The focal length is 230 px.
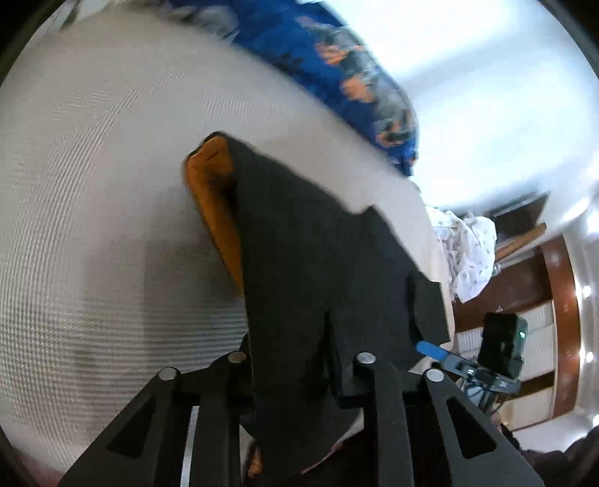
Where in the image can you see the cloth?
(311, 269)

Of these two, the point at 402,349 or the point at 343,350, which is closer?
the point at 343,350

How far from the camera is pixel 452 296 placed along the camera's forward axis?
1.023m

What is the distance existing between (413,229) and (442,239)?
72.0 cm

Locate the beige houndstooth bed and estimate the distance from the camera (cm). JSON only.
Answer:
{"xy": [112, 187], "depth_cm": 10.1}

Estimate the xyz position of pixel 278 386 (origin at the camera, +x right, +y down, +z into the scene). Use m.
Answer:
(-0.009, 0.056, 0.085)

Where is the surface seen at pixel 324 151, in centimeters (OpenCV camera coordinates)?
(3.5, -14.8, 31.3)

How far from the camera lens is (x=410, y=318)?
32.2 centimetres

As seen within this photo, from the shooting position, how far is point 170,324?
0.355ft

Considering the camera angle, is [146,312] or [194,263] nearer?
[146,312]

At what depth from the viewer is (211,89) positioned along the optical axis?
0.610 ft

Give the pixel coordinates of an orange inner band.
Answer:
(215, 210)

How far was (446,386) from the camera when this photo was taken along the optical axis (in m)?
0.057

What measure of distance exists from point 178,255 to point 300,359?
0.091 metres

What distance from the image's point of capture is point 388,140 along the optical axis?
0.536 meters

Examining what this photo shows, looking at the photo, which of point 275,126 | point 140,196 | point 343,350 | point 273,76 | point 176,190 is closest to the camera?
point 343,350

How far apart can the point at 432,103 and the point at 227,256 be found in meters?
0.808

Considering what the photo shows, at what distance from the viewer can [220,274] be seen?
14.2 cm

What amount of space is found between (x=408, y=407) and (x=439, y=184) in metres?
1.193

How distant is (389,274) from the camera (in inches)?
12.24
